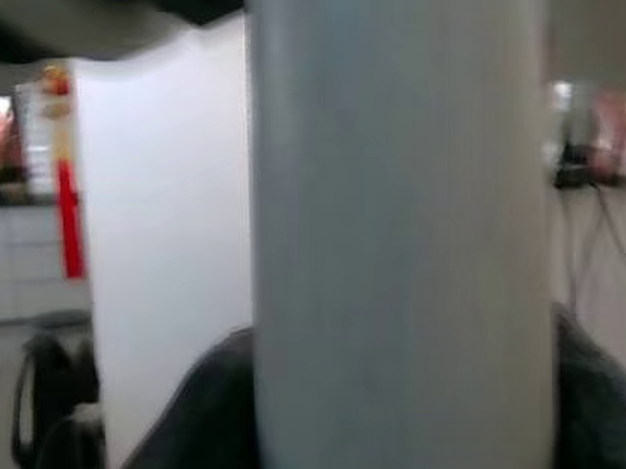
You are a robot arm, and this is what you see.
Depth estimate for the leg at (x=405, y=294), please. A rough figure will do. Write numbers in words.
Fifty-seven millimetres
Depth estimate for the spot at (x=272, y=172), please. A rough figure will do. Write numbers in words.
Sixty-five millimetres
Depth estimate for the spot at (x=204, y=415), please. A rough figure will do. Write numbers in words.
Sixty-seven millimetres
Depth estimate for the spot at (x=444, y=406), please. A rough figure will do. Write numbers in words.
Fifty-seven millimetres
Depth estimate for the spot at (x=159, y=435), please. A rough figure will do. Write numbers in words.
Sixty-eight millimetres
Depth estimate for the spot at (x=490, y=258), please. A rough figure will do. Write numbers in words.
Fifty-seven millimetres
Estimate, in the real 3D scene, the distance from the leg at (x=405, y=294) to the spot at (x=294, y=276). A rough figure will do. Write numbers in words.
Twelve millimetres
how far away is the spot at (x=533, y=374) from the camera in this shot
A rough figure will do. Write numbers in words.
Sixty millimetres
